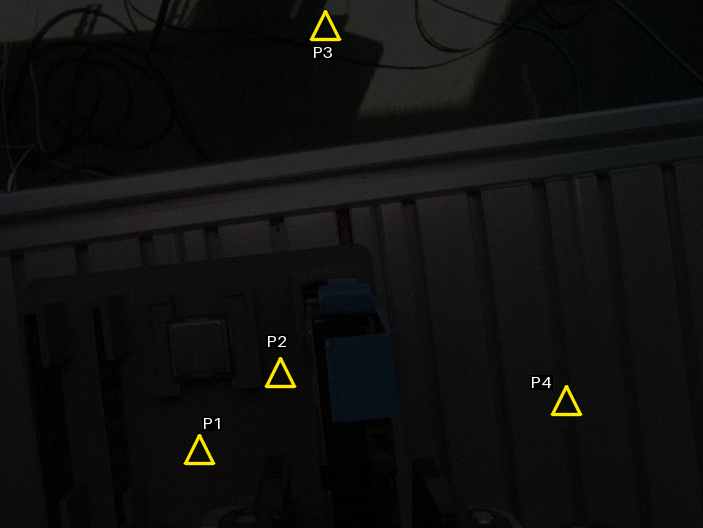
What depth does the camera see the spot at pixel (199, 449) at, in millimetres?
312
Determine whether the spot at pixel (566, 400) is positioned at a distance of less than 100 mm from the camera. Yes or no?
no
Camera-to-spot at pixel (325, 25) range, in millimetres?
1157
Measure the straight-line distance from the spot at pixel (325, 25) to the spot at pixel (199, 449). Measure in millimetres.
1050
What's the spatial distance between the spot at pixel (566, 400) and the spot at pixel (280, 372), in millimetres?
175
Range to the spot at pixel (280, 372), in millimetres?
313
